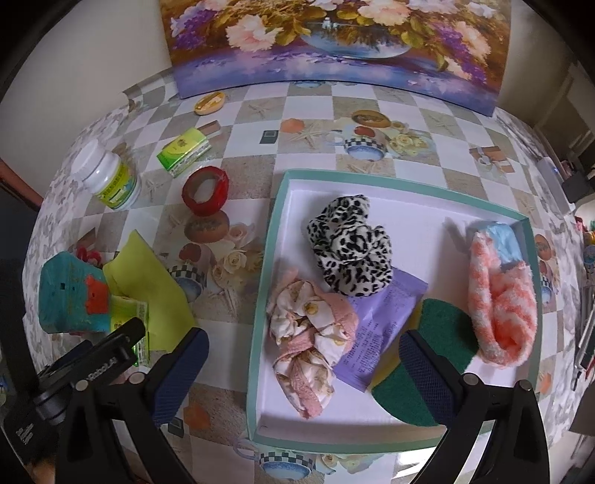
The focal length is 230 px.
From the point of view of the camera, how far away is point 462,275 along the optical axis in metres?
0.18

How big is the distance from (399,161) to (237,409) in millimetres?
302

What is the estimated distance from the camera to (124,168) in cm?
20.1

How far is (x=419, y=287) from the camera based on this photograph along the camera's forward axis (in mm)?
165

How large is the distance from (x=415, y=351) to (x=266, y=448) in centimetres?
16.5

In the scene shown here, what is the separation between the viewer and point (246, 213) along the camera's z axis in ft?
0.71

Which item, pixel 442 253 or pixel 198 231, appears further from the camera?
pixel 198 231

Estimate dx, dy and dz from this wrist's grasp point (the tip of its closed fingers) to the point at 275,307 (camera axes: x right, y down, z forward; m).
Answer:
(-0.020, -0.003, 0.034)

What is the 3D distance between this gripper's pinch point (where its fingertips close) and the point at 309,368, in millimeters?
33

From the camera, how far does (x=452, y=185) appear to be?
0.702 feet

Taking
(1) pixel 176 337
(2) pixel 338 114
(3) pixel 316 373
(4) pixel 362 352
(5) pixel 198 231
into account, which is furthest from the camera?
(2) pixel 338 114

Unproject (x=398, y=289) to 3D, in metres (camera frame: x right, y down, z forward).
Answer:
(0.075, 0.021, 0.165)

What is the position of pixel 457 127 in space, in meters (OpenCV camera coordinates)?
(0.235, -0.203, 0.240)

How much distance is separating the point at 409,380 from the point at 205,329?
175 mm

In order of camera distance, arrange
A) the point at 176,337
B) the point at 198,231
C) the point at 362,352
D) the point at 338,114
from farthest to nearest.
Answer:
the point at 338,114 → the point at 198,231 → the point at 176,337 → the point at 362,352

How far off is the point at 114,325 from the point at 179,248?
0.357 ft

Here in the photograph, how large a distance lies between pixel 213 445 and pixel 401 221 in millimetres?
283

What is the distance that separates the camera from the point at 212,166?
0.721 ft

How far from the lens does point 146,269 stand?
0.20m

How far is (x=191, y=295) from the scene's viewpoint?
7.77 inches

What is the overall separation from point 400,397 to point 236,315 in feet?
0.49

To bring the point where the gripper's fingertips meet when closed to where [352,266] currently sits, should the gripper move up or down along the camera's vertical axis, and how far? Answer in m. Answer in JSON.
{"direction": "up", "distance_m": 0.034}

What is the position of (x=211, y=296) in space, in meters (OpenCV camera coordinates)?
(-0.083, 0.032, 0.196)

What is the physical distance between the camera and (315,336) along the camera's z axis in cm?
14.4

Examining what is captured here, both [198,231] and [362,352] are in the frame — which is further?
[198,231]

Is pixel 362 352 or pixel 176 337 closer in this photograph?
pixel 362 352

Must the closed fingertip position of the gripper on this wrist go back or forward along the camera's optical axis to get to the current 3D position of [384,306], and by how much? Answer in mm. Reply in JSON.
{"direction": "forward", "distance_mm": 35}
